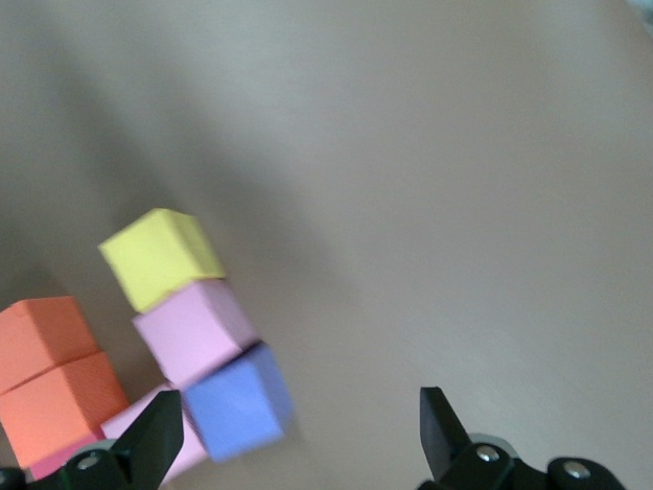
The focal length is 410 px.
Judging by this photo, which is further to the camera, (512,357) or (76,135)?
(76,135)

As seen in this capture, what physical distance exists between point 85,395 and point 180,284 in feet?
0.406

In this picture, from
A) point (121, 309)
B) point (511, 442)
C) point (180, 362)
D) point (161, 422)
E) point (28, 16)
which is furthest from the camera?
point (28, 16)

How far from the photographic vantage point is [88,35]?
402mm

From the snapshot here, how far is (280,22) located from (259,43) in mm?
28

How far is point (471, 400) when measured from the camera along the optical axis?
0.350 m

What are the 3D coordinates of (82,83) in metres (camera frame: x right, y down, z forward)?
(-0.243, -0.161, 0.399)

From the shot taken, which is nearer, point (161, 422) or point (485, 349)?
point (161, 422)

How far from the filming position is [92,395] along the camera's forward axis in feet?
1.100

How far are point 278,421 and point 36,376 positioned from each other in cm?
20.0

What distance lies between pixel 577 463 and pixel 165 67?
43.3 cm

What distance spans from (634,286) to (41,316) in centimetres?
50.7

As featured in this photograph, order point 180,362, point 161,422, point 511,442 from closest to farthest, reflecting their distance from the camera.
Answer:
point 161,422 < point 180,362 < point 511,442

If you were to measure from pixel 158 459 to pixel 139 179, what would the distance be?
0.318 m

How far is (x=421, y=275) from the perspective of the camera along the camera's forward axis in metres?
0.361

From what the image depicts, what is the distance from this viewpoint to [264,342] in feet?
1.207

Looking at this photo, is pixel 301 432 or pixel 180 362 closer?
pixel 180 362

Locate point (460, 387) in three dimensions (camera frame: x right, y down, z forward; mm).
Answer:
(117, 125, 352)

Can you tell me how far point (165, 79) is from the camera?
0.393 meters

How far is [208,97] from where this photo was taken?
388mm

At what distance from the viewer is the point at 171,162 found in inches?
15.22

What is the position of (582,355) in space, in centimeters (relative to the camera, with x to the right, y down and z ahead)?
(22.2, 9.6, 34.5)

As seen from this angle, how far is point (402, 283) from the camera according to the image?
1.186 ft
